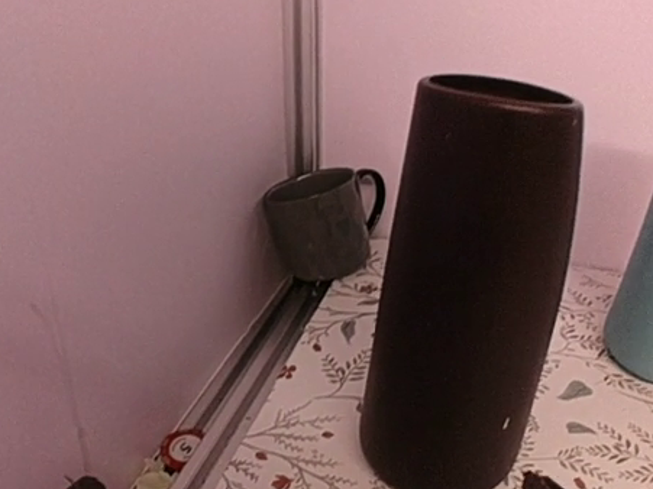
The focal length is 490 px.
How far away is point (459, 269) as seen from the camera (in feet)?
0.61

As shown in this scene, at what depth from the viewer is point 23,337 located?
0.20m

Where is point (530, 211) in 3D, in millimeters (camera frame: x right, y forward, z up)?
(76, 174, 13)

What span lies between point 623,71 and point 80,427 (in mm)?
532

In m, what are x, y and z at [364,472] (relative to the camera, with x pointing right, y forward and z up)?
(0.023, 0.269, -0.134)

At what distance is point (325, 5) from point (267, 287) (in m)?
0.30

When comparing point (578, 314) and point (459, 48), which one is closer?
point (578, 314)

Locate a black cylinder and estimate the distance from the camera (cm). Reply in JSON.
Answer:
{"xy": [469, 282], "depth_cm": 18.7}

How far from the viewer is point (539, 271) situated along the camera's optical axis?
0.19 meters

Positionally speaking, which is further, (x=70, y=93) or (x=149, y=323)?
(x=149, y=323)

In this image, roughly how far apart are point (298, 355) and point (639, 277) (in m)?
0.27

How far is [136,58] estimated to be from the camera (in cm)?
26.3

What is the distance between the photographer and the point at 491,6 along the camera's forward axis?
41.6 cm

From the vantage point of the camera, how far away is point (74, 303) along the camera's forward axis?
239 millimetres

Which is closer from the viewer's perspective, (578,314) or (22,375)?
(22,375)

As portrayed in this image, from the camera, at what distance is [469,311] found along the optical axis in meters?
0.19

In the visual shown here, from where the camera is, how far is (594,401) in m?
0.31

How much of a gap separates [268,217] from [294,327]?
0.11 m
